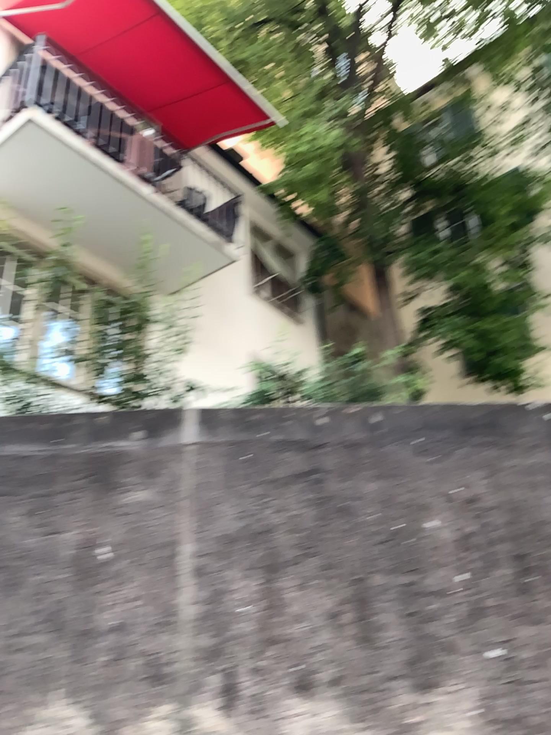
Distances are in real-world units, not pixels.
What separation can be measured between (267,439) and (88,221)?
130 inches

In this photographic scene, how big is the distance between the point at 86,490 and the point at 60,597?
0.35m

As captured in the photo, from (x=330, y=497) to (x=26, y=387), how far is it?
2944 mm

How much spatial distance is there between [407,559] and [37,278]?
374cm

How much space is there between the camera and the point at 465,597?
2088 millimetres

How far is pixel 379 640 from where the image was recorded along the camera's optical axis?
6.54ft

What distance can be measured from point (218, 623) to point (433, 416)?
1102mm

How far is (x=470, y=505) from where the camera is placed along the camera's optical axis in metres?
2.26

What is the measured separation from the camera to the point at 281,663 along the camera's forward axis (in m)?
1.94

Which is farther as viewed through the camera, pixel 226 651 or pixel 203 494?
pixel 203 494

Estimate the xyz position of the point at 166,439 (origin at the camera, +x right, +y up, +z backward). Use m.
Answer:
(-0.41, -0.27, -2.28)

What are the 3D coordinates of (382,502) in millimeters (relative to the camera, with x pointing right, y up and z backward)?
(381, -496, -2234)

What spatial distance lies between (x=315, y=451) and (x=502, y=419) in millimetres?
756

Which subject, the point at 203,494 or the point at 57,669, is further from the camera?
the point at 203,494

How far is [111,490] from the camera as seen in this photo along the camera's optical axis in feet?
7.13

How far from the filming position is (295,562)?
82.7 inches

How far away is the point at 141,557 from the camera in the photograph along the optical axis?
6.79ft

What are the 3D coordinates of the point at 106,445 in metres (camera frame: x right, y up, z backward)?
(-0.62, -0.29, -2.25)

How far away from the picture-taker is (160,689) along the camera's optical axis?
187cm

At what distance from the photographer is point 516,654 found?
79.2 inches
